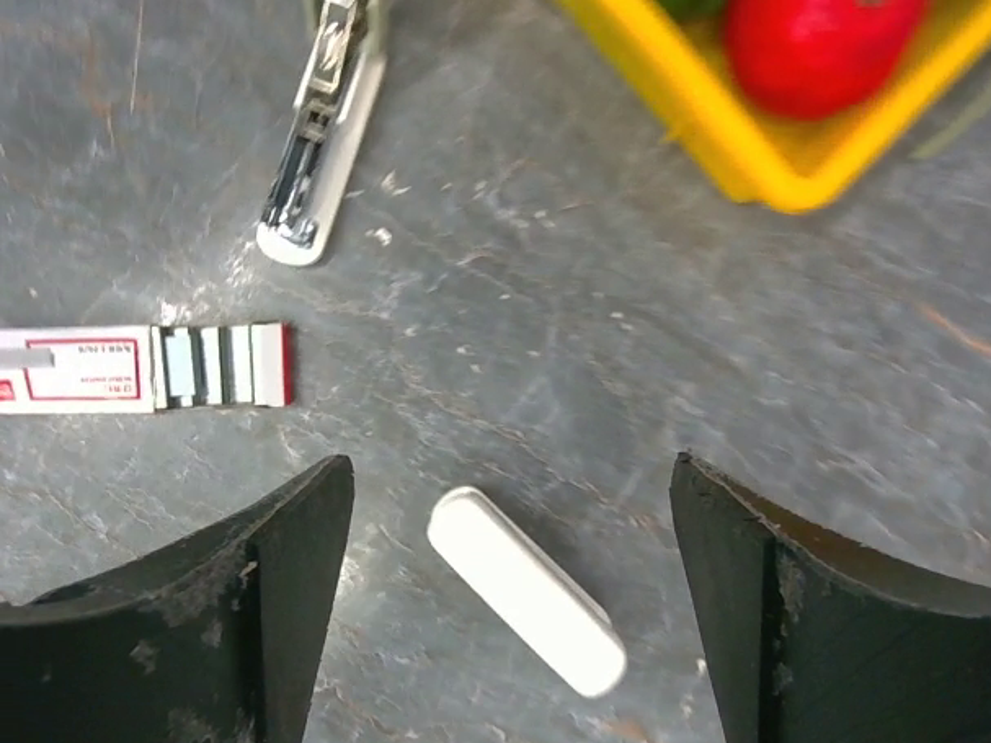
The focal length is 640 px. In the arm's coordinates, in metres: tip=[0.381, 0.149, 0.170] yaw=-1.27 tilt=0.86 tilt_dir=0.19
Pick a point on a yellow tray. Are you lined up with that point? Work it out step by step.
Yellow tray: at (795, 167)
Going straight down, the gripper lands at: (469, 421)
Error right in the picture ≈ 0.142 m
Error up in the picture ≈ 0.112 m
Picture right, in the arm's axes = (cos(yaw), sin(yaw)) = (cos(-1.27), sin(-1.27)) = (0.296, -0.955)
Picture up, in the arm's axes = (-sin(yaw), cos(yaw)) = (0.955, 0.296)
Move = error right × picture right + error up × picture up = 0.142 × (0.296, -0.955) + 0.112 × (0.955, 0.296) = (0.149, -0.102) m
New position = tip + move = (0.381, 0.149) + (0.149, -0.102) = (0.530, 0.047) m
Distance to move = √(0.149² + (-0.102)²) = 0.181 m
Lined up (within 0.02 m)? 0.181 ≥ 0.02, so no
